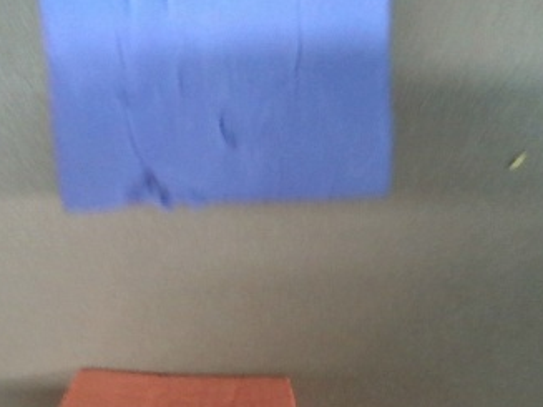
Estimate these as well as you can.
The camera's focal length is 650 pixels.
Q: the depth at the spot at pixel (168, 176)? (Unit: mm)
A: Approx. 118 mm
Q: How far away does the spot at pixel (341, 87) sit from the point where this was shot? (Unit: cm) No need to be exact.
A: Approx. 12 cm
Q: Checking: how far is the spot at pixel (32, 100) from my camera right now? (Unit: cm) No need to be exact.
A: Approx. 17 cm
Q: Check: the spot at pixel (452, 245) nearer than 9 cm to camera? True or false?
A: False
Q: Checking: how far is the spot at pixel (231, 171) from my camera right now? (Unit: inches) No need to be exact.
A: Approx. 5 in
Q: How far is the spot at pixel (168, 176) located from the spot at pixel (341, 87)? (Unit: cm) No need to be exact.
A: Approx. 3 cm
